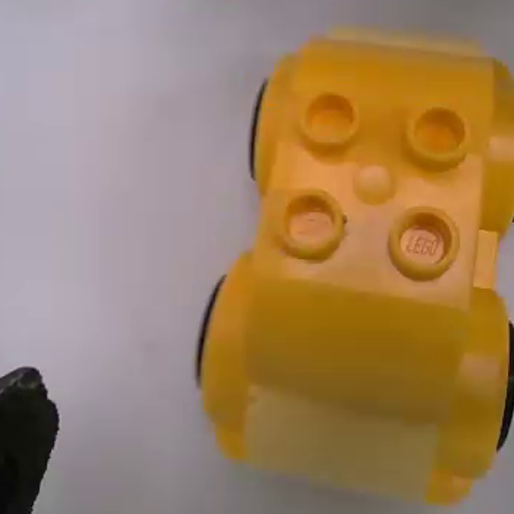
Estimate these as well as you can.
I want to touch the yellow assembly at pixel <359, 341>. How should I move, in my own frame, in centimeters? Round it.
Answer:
Right: 0 cm / up: 2 cm / back: 1 cm
